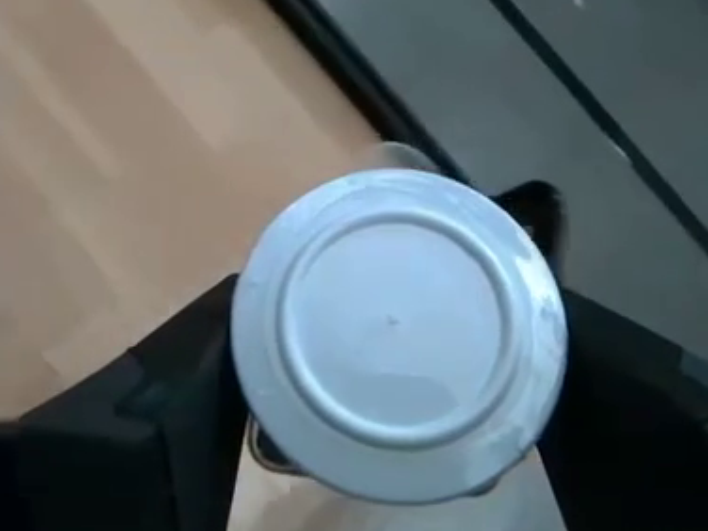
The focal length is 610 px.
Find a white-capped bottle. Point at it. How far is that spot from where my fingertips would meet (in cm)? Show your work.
Where the fingertips would meet: at (379, 301), depth ≈ 10.9 cm
White-capped bottle: at (398, 332), depth ≈ 8.3 cm
Forward = object depth - fingertip depth = 8.3 - 10.9 = -2.6 cm
Right of the fingertips ≈ 0.0 cm
Down from the fingertips ≈ 0.0 cm
Distance = √(forward² + right² + down²) = √((-2.6)² + 0.0² + 0.0²) = 2.6 cm
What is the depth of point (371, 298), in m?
0.084
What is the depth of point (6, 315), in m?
0.302
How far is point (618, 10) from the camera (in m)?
2.203
